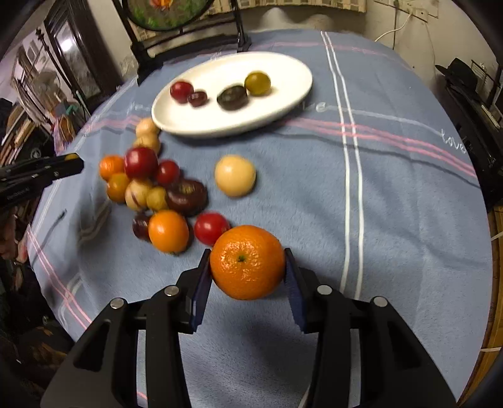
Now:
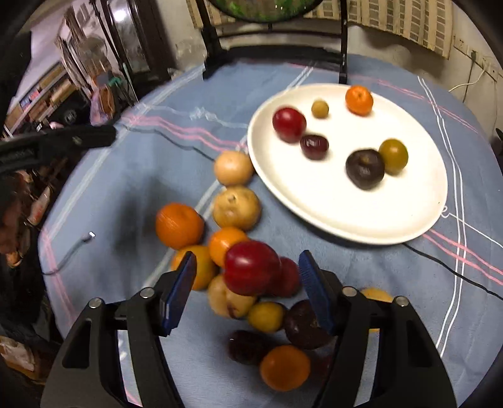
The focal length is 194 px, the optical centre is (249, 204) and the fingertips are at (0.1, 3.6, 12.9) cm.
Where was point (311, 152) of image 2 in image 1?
[193, 102]
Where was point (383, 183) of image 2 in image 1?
[251, 104]
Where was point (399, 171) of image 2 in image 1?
[264, 92]
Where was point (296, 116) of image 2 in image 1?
[185, 85]
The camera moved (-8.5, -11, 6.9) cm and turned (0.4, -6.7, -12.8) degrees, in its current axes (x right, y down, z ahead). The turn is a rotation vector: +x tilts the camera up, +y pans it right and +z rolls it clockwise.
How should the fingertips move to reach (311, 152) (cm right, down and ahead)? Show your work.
In image 1: (193, 102)
Lens distortion: too large to triangulate
Estimated depth ≈ 19.6 cm
Right of the camera ≈ 6.7 cm
Down from the camera ≈ -5.7 cm
From the fingertips = (right, down, depth) − fingertips = (6.7, -5.7, 19.6) − (0.1, 3.6, 12.9) = (6.6, -9.3, 6.7) cm
Would closing now pinch that exact spot? no
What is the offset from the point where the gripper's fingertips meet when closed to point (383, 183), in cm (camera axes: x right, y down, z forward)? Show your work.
In image 1: (251, 104)
Lens distortion: too large to triangulate
Estimated depth ≈ 17.5 cm
Right of the camera ≈ 14.8 cm
Down from the camera ≈ -2.4 cm
From the fingertips = (right, down, depth) − fingertips = (14.8, -2.4, 17.5) − (0.1, 3.6, 12.9) = (14.7, -6.0, 4.6) cm
Would closing now pinch that exact spot? no
